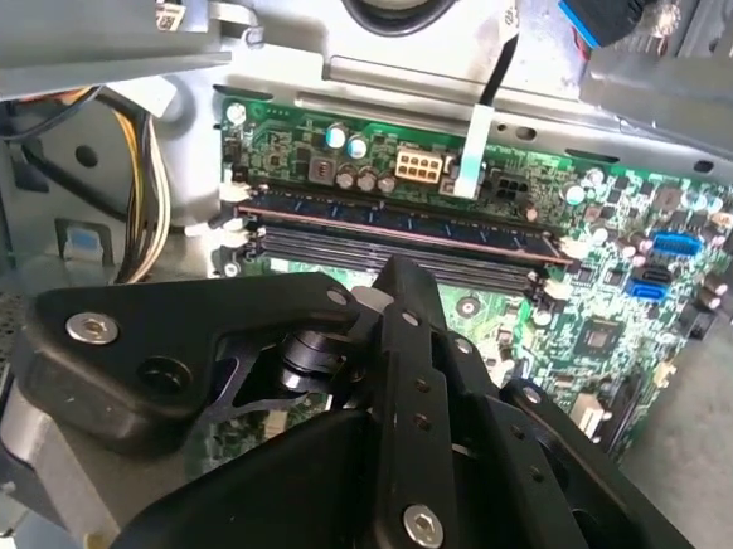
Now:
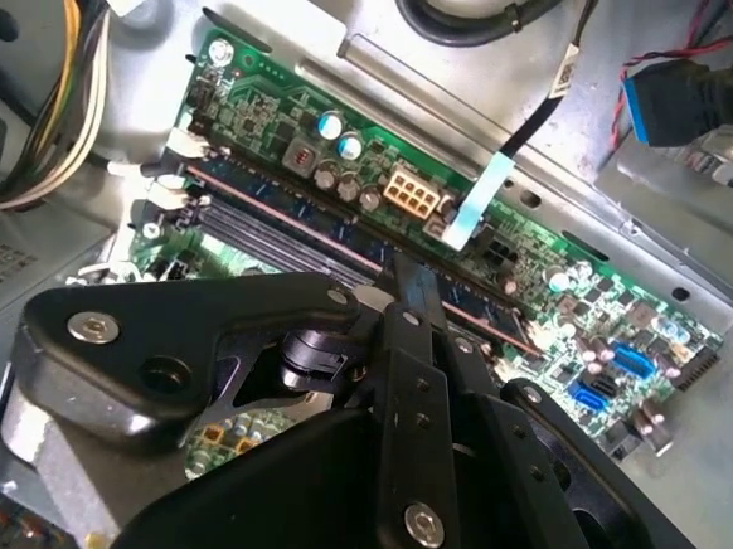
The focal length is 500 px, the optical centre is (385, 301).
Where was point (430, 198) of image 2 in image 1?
[434, 164]
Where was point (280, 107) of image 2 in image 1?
[293, 138]
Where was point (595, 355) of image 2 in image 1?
[634, 249]
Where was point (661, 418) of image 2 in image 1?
[725, 288]
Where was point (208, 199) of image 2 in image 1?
[263, 230]
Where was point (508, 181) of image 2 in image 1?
[500, 126]
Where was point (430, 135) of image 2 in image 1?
[420, 113]
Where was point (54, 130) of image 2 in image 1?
[141, 219]
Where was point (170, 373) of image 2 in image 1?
on the gripper
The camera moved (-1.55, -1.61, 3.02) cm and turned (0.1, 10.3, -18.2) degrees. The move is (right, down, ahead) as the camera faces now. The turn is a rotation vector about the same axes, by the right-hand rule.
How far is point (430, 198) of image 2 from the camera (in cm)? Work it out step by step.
In image 1: (434, 164)
Lens distortion: small
With the camera's turn undone = (434, 164) rotated by (-0.1, -10.3, 18.2) degrees = (385, 174)
Parallax in x = 385 − 430 = -45 px
Pixels from centre = 385 − 385 = 0 px
Depth = (focal length × move right − pixels from centre × move ahead) ÷ parallax = (500 × (-1.55) − 0 × 3.02) ÷ (-45) = (-775 − 0) ÷ (-45) = -775 ÷ (-45) = 17.2 cm
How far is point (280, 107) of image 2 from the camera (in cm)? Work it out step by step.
In image 1: (293, 138)
Lens distortion: small
With the camera's turn undone = (293, 138) rotated by (-0.1, -10.3, 18.2) degrees = (257, 96)
Parallax in x = 257 − 280 = -23 px
Pixels from centre = 257 − 385 = -128 px
Depth = (focal length × move right − pixels from centre × move ahead) ÷ parallax = (500 × (-1.55) − (-128) × 3.02) ÷ (-23) = (-775 − (-386.56)) ÷ (-23) = -388.44 ÷ (-23) = 16.9 cm
